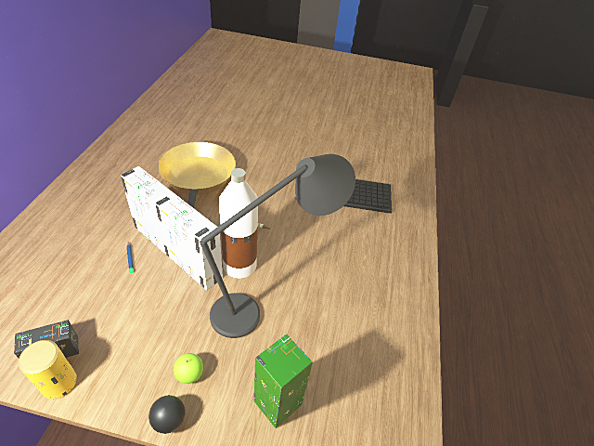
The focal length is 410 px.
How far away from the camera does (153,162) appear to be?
4.446 ft

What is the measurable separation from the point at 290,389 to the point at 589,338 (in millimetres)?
1909

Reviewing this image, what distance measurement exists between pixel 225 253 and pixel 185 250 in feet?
0.318

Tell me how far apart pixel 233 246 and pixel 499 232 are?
199.0 centimetres

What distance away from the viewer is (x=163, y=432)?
761 mm

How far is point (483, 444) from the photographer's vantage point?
5.233 ft

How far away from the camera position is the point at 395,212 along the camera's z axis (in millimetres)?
1289

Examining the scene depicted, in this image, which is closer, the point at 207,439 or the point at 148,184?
the point at 207,439

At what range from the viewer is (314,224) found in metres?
1.220

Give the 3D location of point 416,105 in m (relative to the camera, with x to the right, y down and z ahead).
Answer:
(0.515, -0.507, 1.777)

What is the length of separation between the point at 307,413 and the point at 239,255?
0.383m

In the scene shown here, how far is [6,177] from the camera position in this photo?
1.077 meters

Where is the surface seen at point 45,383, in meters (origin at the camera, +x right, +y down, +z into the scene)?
(-0.466, 0.297, 0.764)

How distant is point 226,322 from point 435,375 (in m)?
0.486

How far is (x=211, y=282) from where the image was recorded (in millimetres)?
1021

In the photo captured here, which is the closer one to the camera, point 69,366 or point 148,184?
point 69,366

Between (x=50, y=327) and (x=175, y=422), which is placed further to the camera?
(x=50, y=327)

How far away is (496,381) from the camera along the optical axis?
1781 millimetres

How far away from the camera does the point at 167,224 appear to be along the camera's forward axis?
0.974 m

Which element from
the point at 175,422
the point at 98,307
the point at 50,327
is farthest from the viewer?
the point at 98,307

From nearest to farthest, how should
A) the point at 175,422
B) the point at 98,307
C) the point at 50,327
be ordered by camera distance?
the point at 175,422 < the point at 50,327 < the point at 98,307

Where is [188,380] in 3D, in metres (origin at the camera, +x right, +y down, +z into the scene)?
(-0.218, 0.318, 0.832)

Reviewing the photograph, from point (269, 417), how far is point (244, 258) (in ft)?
1.193
